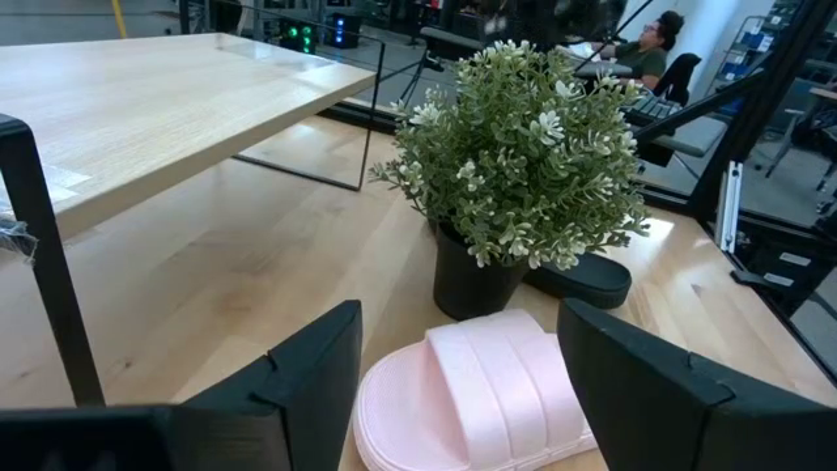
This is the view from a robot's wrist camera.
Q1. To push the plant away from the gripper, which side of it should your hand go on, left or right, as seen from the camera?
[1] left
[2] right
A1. [1]

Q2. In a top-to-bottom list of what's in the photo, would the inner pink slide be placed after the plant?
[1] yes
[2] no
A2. [1]

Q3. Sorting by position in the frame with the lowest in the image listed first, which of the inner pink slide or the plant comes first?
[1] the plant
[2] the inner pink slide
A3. [2]

